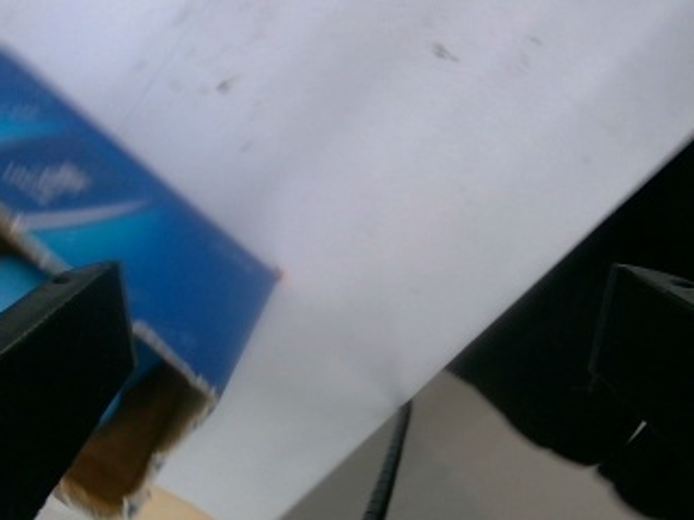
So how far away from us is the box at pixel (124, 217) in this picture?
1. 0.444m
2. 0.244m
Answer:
2.
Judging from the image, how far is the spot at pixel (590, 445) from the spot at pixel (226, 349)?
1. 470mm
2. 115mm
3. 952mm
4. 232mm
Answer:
1.
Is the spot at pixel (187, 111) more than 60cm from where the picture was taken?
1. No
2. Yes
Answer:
1.
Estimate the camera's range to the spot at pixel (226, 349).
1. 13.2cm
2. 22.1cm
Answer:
2.
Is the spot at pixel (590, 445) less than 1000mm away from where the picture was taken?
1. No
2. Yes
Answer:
2.
